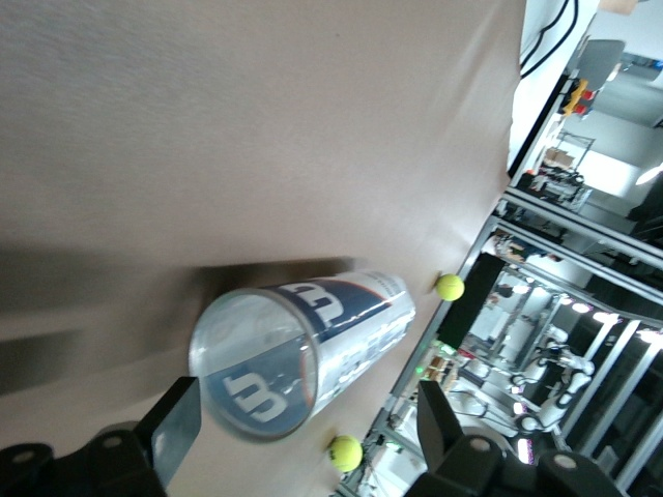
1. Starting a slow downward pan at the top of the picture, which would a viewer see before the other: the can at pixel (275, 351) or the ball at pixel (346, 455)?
the can
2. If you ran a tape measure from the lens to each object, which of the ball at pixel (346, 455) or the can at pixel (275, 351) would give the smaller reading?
the can
